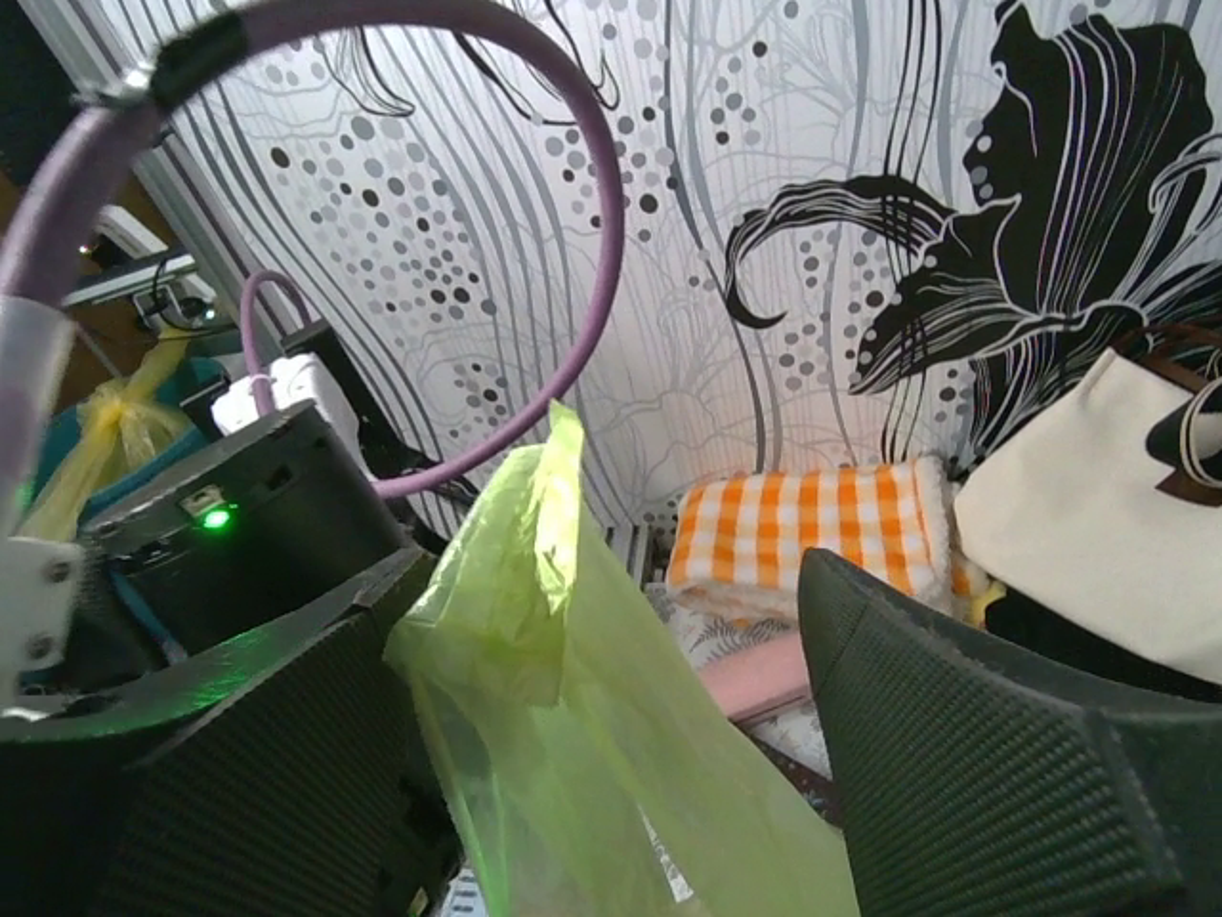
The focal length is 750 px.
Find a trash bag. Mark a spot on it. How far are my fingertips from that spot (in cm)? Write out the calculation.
Where the fingertips would meet: pixel (613, 560), depth ≈ 14.9 cm
Trash bag: pixel (128, 428), depth ≈ 72.0 cm
Ahead = object depth - fingertip depth = 72.0 - 14.9 = 57.1 cm
Right of the fingertips ≈ -47.5 cm
Down from the fingertips ≈ -5.8 cm
Straight-line distance = √(ahead² + right² + down²) = √(57.1² + (-47.5)² + (-5.8)²) = 74.5 cm
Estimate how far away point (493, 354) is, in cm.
72.3
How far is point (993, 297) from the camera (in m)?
0.617
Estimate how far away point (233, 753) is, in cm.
7.2
